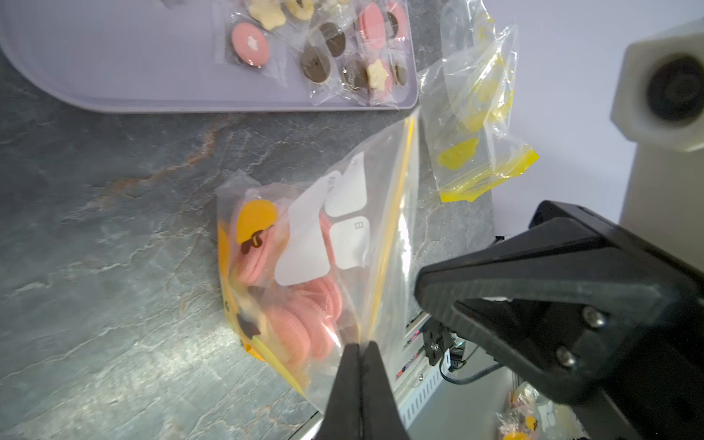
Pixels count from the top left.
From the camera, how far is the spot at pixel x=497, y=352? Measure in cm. ~10.0 cm
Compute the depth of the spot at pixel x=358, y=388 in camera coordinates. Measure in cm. ~7.3 cm
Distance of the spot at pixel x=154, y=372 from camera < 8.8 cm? no
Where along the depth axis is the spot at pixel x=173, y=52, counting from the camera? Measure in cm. ~17.8 cm
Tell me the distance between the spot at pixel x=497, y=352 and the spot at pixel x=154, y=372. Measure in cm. ~21.7 cm
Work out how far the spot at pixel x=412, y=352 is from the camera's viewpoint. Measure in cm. ~38.5 cm
